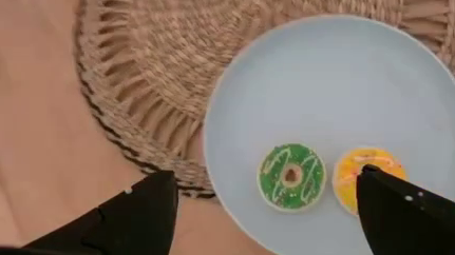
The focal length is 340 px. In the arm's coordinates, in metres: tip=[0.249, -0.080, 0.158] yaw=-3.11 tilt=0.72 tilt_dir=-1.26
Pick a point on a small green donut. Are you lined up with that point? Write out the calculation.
Small green donut: pixel (290, 178)
Going straight down, the gripper lands at: (296, 208)
Gap right in the image ≈ -0.002 m
Gap up in the image ≈ 0.020 m
Image right, in the arm's axes = (cos(yaw), sin(yaw)) = (cos(-3.11), sin(-3.11)) = (-1.000, -0.032)
Image up, in the arm's axes = (-sin(yaw), cos(yaw)) = (0.032, -1.000)
Move = gap right * image right + gap up * image up = -0.002 * (-1.000, -0.032) + 0.020 * (0.032, -1.000) = (0.003, -0.020) m
New position = tip + move = (0.249, -0.080) + (0.003, -0.020) = (0.252, -0.100) m
Length of the move = sqrt(0.003^2 + (-0.020)^2) = 0.02022 m
Lined up (within 0.02 m)? 0.02022 >= 0.02, so no
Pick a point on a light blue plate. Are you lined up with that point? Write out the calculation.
Light blue plate: pixel (338, 76)
Going straight down, the gripper lands at: (296, 208)
Gap right in the image ≈ 0.037 m
Gap up in the image ≈ 0.102 m
Image right, in the arm's axes = (cos(yaw), sin(yaw)) = (cos(-3.11), sin(-3.11)) = (-1.000, -0.032)
Image up, in the arm's axes = (-sin(yaw), cos(yaw)) = (0.032, -1.000)
Move = gap right * image right + gap up * image up = 0.037 * (-1.000, -0.032) + 0.102 * (0.032, -1.000) = (-0.034, -0.103) m
New position = tip + move = (0.249, -0.080) + (-0.034, -0.103) = (0.215, -0.183) m
Length of the move = sqrt((-0.034)^2 + (-0.103)^2) = 0.108 m
Lined up (within 0.02 m)? 0.108 >= 0.02, so no
